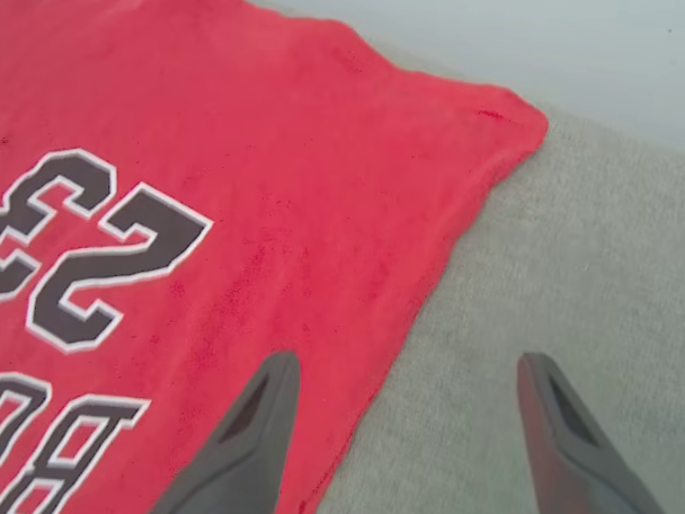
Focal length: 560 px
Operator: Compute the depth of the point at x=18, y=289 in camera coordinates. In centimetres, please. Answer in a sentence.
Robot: The depth is 27.5 centimeters.
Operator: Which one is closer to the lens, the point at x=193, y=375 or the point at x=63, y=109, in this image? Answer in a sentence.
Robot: The point at x=193, y=375 is closer to the camera.
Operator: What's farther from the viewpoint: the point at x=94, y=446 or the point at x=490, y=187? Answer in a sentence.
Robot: It's the point at x=490, y=187.
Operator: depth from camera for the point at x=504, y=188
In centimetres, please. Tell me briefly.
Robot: Approximately 27.8 centimeters.
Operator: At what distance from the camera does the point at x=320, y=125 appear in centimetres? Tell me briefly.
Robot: 30.3 centimeters, roughly.
